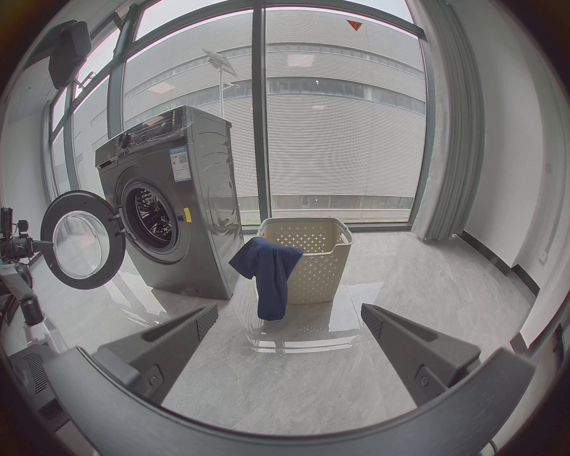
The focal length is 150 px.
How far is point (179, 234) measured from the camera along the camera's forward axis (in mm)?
532

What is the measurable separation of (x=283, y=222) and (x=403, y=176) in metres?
1.234

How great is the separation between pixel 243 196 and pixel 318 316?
3.290 ft

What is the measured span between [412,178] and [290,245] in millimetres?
1336

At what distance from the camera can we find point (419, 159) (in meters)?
1.073

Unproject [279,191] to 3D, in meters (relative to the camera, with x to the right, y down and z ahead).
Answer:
(-0.049, -0.288, 1.230)

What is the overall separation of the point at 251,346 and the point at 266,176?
997mm

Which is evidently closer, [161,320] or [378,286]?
[161,320]

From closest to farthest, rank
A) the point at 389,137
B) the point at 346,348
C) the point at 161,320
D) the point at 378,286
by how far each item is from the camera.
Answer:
the point at 346,348, the point at 161,320, the point at 378,286, the point at 389,137

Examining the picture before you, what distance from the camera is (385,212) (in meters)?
1.321

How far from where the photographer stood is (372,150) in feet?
3.516

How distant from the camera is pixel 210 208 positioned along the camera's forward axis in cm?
54.4

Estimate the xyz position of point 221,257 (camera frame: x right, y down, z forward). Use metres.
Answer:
(-0.278, 0.129, 0.630)

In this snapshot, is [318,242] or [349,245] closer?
[349,245]

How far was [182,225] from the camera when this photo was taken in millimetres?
513

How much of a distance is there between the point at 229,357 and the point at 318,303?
0.464 m

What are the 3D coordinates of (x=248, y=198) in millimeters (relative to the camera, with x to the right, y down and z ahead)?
(-300, -234, 1225)

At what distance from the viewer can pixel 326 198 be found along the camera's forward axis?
1.260m

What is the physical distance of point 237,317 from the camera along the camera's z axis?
24.77 inches

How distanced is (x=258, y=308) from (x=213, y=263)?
0.840 ft

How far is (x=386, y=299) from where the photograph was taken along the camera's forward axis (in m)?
0.669

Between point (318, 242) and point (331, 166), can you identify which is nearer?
point (318, 242)

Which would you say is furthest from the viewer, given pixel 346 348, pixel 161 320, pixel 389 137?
pixel 389 137
